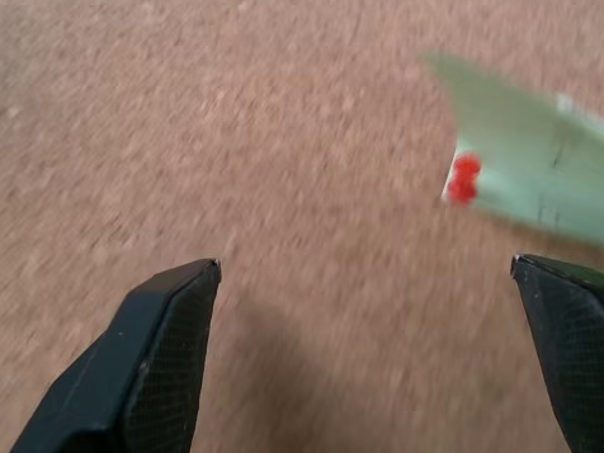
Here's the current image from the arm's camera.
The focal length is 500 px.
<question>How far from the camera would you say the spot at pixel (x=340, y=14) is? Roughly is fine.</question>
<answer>Approximately 17cm.</answer>
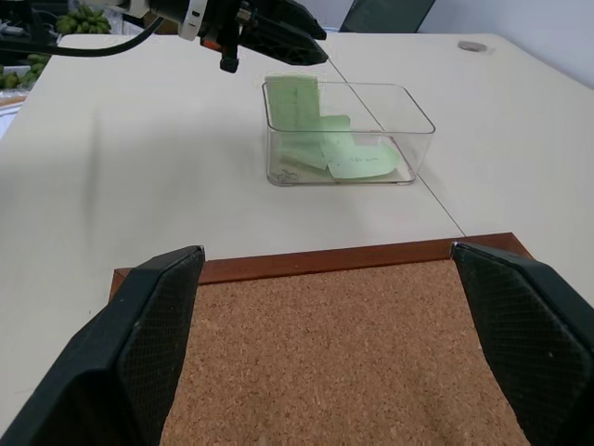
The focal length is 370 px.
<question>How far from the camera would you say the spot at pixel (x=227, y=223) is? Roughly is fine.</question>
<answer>Approximately 31cm.</answer>
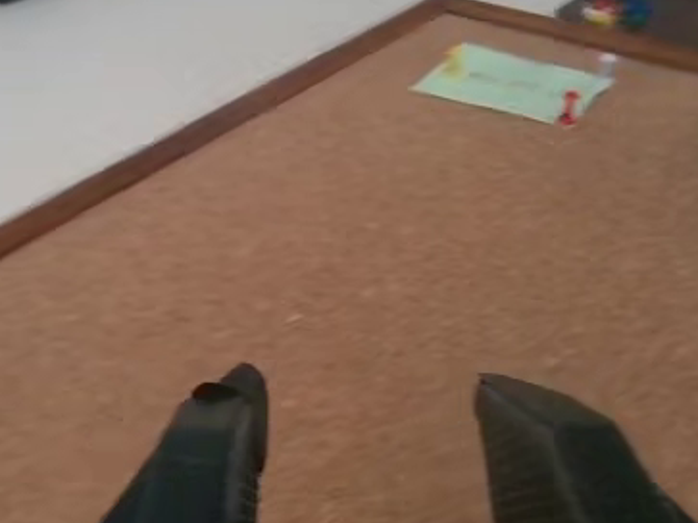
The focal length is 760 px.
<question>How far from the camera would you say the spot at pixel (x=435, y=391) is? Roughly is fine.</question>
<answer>Approximately 21cm.</answer>
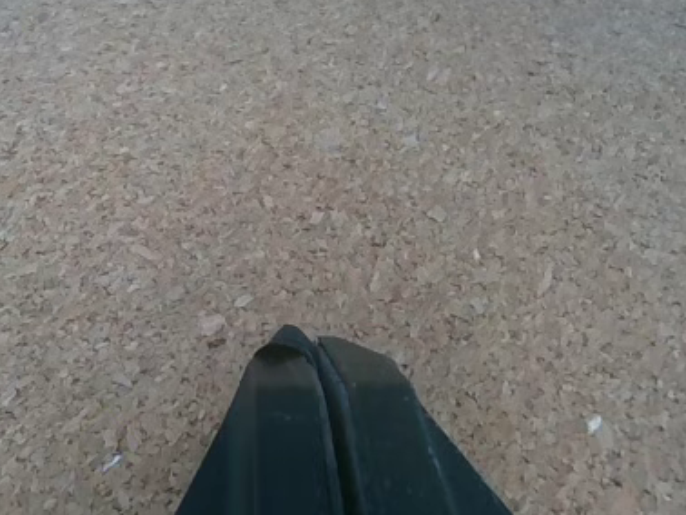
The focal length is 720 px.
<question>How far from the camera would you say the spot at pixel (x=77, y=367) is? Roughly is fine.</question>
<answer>Approximately 10cm.</answer>
